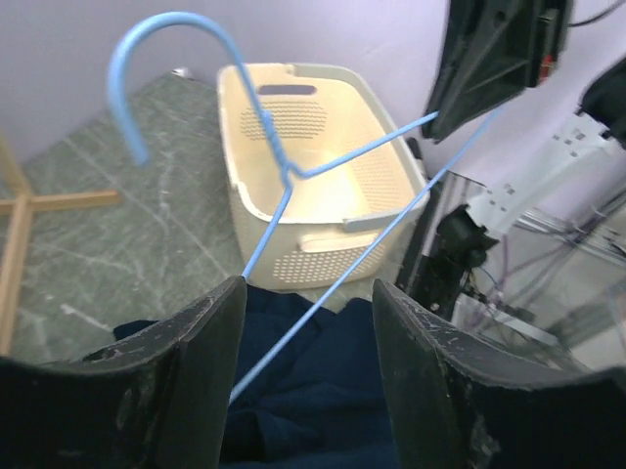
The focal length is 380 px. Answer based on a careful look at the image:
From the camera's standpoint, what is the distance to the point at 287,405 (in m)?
0.464

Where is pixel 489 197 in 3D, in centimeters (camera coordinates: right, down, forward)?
(26.2, -5.8, 56.3)

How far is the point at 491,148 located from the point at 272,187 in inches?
18.64

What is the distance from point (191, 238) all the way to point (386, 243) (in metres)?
0.331

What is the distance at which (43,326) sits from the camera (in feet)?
1.726

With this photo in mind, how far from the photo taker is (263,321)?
535mm

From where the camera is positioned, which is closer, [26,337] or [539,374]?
[539,374]

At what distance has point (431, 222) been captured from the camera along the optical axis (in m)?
0.779

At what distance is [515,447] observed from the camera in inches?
2.01

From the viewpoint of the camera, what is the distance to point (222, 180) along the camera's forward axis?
758mm

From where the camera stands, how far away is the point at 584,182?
780 millimetres

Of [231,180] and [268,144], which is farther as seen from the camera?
[268,144]

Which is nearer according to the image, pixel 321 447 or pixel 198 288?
pixel 321 447

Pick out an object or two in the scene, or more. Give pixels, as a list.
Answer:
- blue hanger (277, 149)

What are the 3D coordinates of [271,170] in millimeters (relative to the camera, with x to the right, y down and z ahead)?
(-83, -137, 788)

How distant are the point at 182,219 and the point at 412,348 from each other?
0.643m

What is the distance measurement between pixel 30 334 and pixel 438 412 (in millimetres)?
610

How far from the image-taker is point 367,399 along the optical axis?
47.7cm
